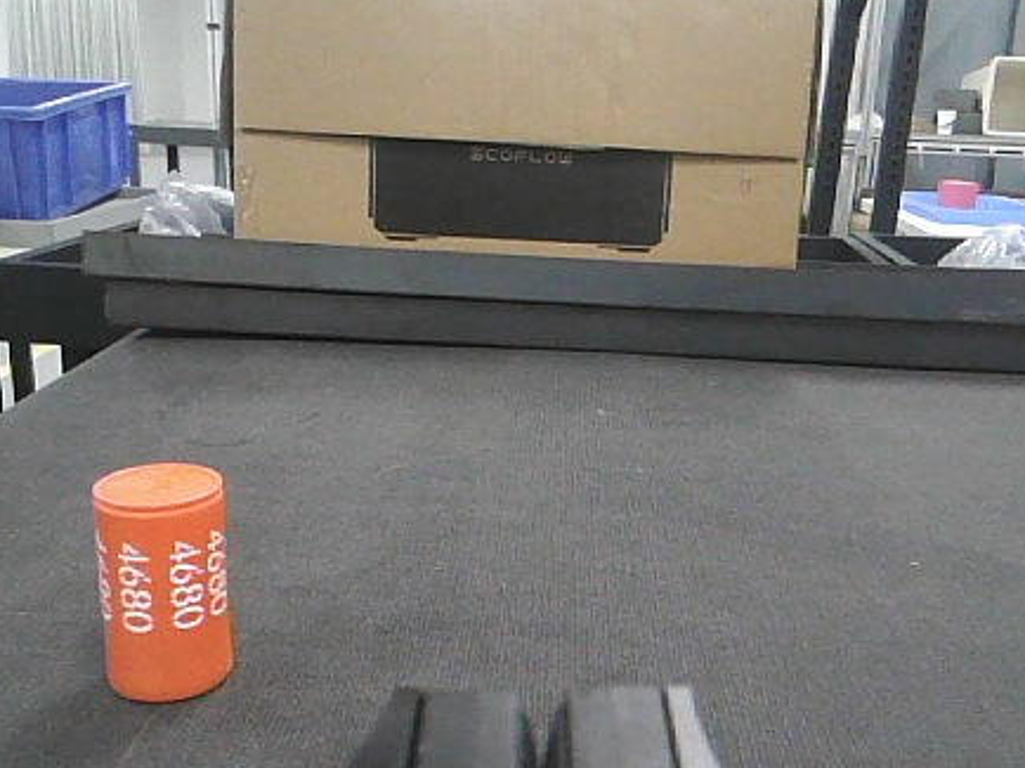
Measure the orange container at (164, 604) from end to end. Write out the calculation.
Actual span ≈ 8.4 cm
Edge pixels: (157, 463), (169, 699)
Apparent span = √((169 − 157)² + (699 − 463)²) = 236 px
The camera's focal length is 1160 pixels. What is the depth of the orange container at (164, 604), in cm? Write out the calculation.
Depth = focal length × actual span ÷ apparent span = 1160 × 8.4 ÷ 236 = 41.3 cm
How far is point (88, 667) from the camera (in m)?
0.440
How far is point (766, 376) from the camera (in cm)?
87.4
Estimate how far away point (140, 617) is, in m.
0.403
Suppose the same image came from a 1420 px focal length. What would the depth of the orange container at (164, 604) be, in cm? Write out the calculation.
Depth = focal length × actual span ÷ apparent span = 1420 × 8.4 ÷ 236 = 50.5 cm
